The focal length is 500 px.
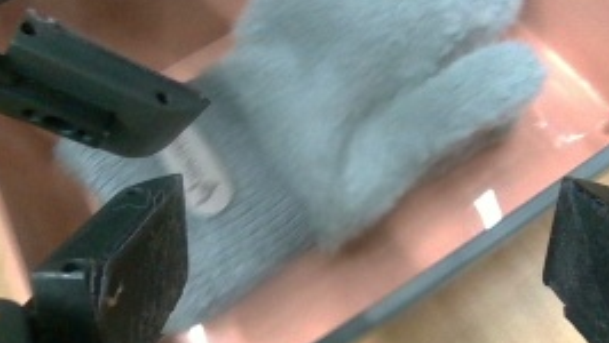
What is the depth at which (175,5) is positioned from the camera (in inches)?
9.96

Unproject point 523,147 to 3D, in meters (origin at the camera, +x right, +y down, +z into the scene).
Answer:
(0.102, -0.011, 0.229)

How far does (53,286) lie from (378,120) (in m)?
0.135

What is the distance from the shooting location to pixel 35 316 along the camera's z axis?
0.065m

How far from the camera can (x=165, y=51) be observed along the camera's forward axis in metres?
0.270

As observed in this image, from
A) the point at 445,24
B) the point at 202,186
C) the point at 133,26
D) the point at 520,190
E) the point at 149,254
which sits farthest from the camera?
the point at 133,26

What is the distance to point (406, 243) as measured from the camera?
22.0cm

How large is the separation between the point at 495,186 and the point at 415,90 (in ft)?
0.232

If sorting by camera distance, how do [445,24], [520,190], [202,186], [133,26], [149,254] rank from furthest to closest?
[133,26] > [520,190] > [445,24] > [202,186] > [149,254]

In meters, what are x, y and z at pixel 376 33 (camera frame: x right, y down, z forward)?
(0.027, -0.051, 0.185)

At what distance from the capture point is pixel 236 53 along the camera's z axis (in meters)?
0.202

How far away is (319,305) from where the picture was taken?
0.703 feet

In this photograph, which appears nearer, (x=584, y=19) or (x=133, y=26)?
(x=584, y=19)

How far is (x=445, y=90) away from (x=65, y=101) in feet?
0.422

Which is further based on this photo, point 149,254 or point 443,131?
point 443,131

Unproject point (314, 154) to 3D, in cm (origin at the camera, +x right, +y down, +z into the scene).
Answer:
(0.4, -0.6, 17.6)

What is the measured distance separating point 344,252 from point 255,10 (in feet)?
0.360

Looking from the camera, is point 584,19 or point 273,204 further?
point 584,19

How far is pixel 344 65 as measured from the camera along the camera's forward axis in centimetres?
18.3

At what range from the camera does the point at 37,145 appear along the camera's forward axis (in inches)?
9.63

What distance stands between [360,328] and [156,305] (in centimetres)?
5.8

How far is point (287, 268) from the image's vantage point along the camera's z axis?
0.222 metres

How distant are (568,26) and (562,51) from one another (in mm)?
14
